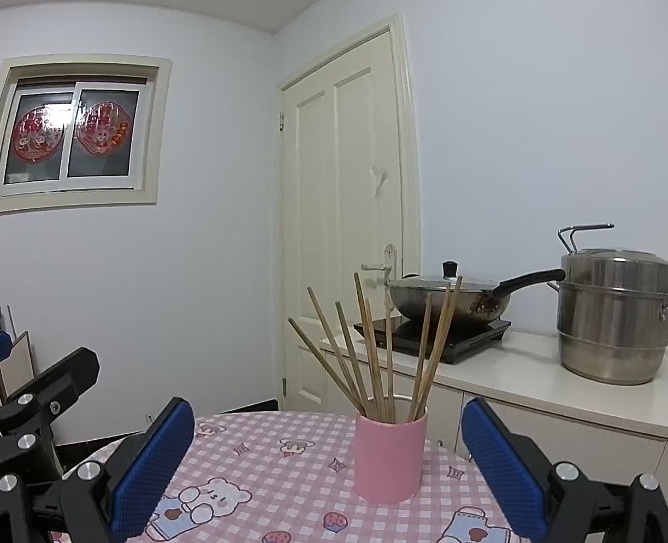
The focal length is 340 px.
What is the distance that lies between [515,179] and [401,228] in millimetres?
469

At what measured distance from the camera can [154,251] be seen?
1.50m

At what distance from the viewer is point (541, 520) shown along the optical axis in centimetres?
5.1

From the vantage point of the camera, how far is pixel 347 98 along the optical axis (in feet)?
4.69

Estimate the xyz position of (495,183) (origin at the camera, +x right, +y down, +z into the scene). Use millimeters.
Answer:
(498, -283, 946)

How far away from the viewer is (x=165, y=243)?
1538mm

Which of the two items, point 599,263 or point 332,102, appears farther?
point 332,102

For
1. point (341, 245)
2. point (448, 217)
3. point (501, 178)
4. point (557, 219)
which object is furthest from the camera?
point (341, 245)

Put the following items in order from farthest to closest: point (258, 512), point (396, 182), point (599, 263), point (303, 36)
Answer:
1. point (303, 36)
2. point (396, 182)
3. point (599, 263)
4. point (258, 512)

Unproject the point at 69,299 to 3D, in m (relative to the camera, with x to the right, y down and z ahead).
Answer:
(-1.230, 0.097, 1.223)

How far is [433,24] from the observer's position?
1.04 meters

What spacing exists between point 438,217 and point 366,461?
36.90 inches

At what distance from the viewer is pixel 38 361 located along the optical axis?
3.599 feet

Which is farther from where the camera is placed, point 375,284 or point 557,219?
point 375,284

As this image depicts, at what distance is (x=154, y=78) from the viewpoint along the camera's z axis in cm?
145.9

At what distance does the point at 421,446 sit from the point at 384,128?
1223 millimetres

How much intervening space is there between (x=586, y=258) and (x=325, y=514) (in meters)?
0.60

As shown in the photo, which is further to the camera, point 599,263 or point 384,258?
point 384,258

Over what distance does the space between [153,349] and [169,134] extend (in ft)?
3.64

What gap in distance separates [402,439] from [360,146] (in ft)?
4.20

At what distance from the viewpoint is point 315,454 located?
0.42 m

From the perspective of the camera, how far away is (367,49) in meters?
1.31

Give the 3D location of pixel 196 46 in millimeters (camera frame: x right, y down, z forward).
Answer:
(-790, -1354, 1559)
